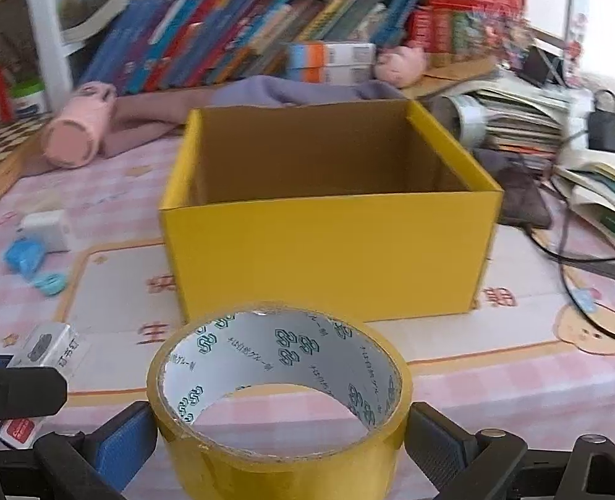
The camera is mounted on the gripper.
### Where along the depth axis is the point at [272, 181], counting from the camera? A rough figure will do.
52 centimeters

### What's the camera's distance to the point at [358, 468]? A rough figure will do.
11 centimeters

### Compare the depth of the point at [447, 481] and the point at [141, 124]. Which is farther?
The point at [141, 124]

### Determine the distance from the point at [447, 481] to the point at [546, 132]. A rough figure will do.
66 centimeters

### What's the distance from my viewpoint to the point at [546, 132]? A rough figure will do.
62 centimeters

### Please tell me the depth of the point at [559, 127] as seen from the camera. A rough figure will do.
60 centimeters

